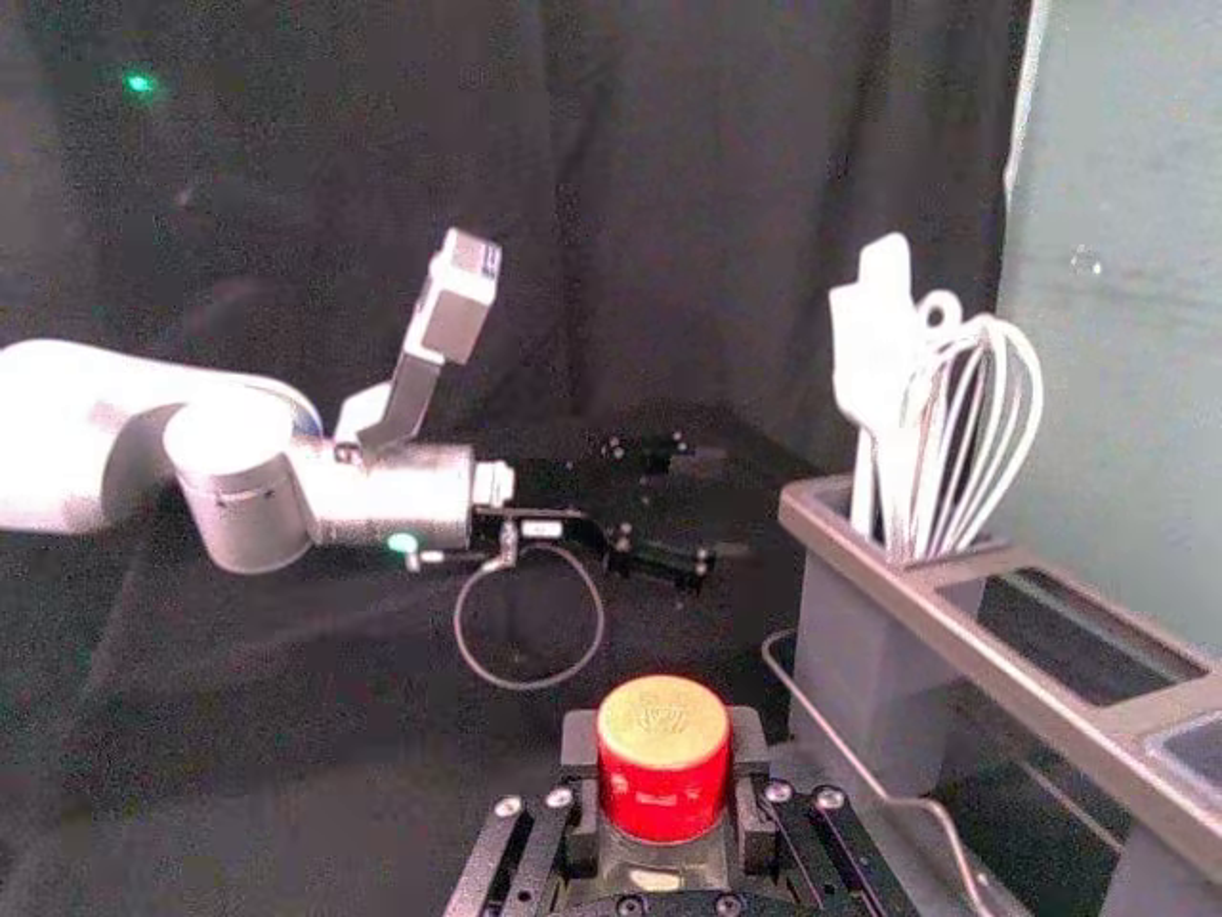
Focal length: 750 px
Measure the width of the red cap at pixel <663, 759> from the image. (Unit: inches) 1.0 in
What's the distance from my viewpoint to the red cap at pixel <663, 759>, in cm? 13.4 cm
